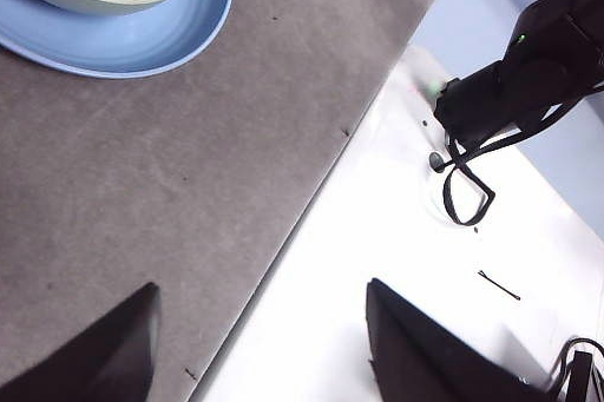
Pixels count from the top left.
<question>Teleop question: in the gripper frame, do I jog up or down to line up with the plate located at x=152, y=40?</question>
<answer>up</answer>
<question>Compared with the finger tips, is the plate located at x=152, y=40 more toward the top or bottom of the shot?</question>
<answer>top</answer>
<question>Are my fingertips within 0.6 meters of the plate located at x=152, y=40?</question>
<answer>yep</answer>
